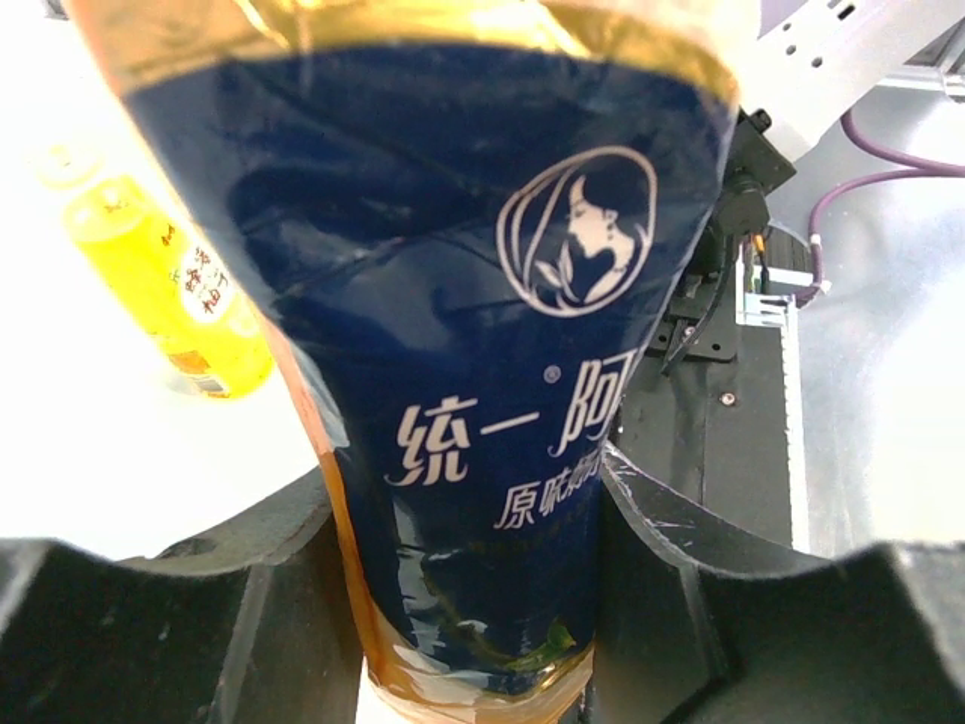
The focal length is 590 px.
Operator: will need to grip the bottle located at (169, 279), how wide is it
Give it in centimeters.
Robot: 5.2 centimetres.
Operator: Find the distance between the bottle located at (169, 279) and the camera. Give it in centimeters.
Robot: 33.5 centimetres.
